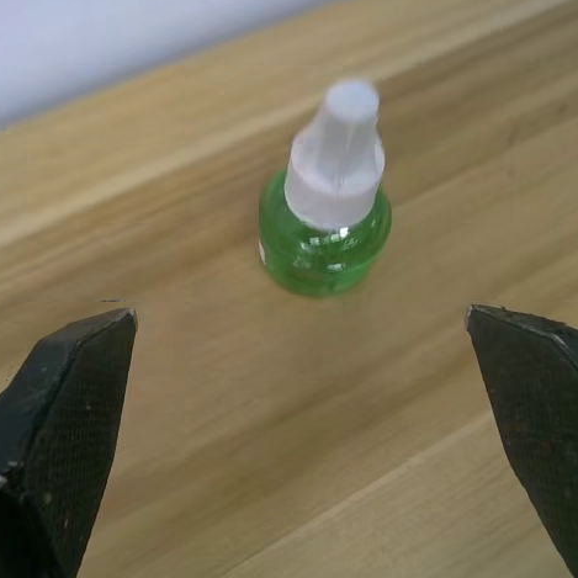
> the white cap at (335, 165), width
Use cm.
approximately 2.5 cm
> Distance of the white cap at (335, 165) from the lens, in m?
approximately 0.124 m
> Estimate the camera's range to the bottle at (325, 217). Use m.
approximately 0.138 m
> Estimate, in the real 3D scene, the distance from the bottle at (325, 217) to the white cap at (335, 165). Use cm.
approximately 1.8 cm
